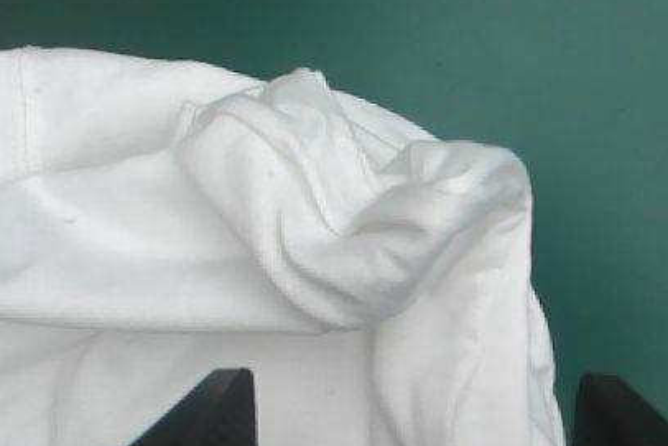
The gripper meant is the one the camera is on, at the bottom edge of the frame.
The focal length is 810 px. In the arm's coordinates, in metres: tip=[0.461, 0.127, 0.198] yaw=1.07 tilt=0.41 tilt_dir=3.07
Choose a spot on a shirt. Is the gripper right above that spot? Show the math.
Shirt: pixel (127, 236)
Where the gripper would land: (456, 364)
Gap right in the picture ≈ -0.084 m
Gap up in the picture ≈ 0.026 m
Picture right, in the arm's axes = (cos(yaw), sin(yaw)) = (cos(1.07), sin(1.07)) = (0.480, 0.877)
Picture up, in the arm's axes = (-sin(yaw), cos(yaw)) = (-0.877, 0.480)
Move = gap right * picture right + gap up * picture up = -0.084 * (0.480, 0.877) + 0.026 * (-0.877, 0.480) = (-0.063, -0.061) m
New position = tip + move = (0.461, 0.127) + (-0.063, -0.061) = (0.398, 0.066) m
Length of the move = sqrt((-0.063)^2 + (-0.061)^2) = 0.088 m
Lined up (within 0.02 m)? 0.088 >= 0.02, so no
